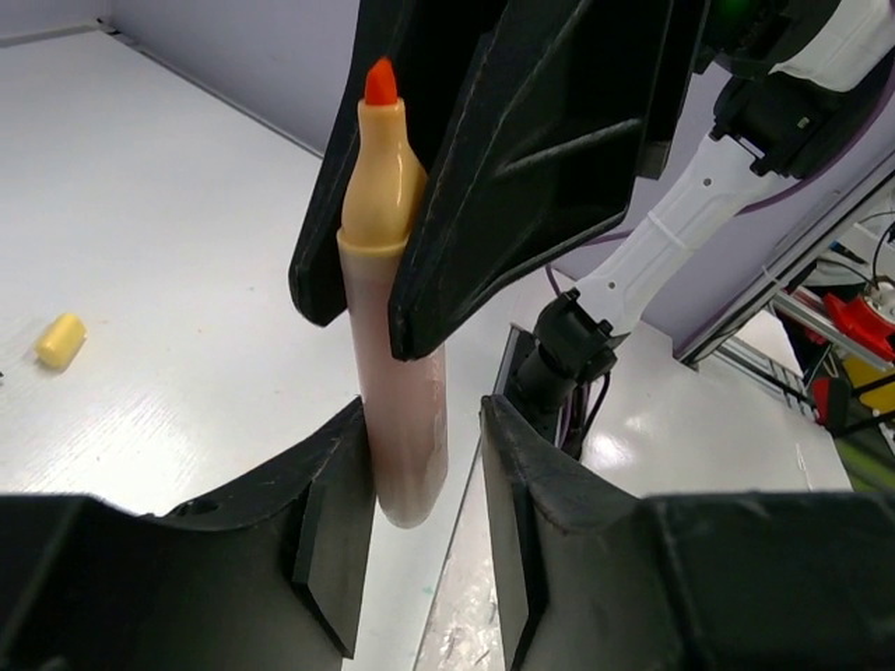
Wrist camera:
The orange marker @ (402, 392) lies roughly 3.7 centimetres from the fingertips.
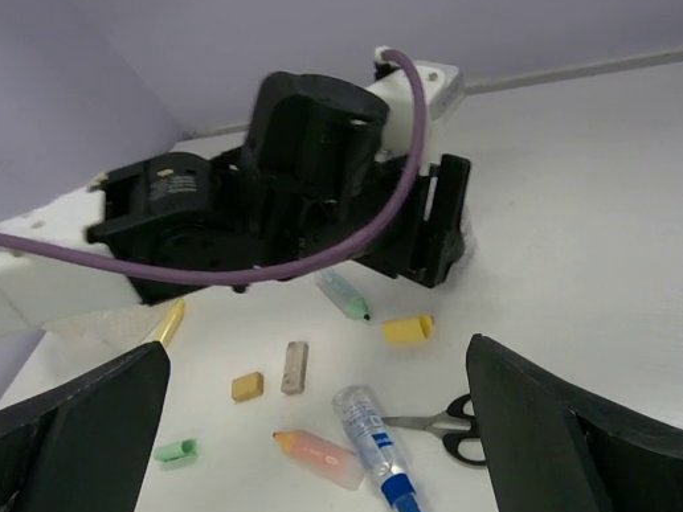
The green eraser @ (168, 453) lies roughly 44.2 centimetres from the fingertips.
